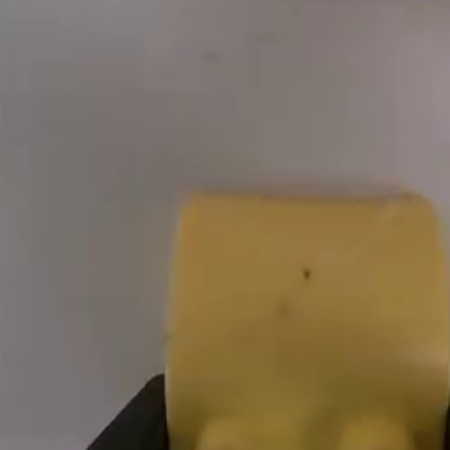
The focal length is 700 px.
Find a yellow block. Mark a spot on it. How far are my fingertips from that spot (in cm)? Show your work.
Where the fingertips would meet: pixel (307, 407), depth ≈ 9.5 cm
Yellow block: pixel (311, 354), depth ≈ 7.4 cm
Forward = object depth − fingertip depth = 7.4 − 9.5 = -2.1 cm
Right of the fingertips ≈ 0.0 cm
Down from the fingertips ≈ -1.3 cm
Total distance = √(forward² + right² + down²) = √((-2.1)² + 0.0² + (-1.3)²) = 2.5 cm
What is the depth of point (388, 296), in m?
0.076
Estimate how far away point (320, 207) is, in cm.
8.5
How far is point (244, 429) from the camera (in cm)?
7.4
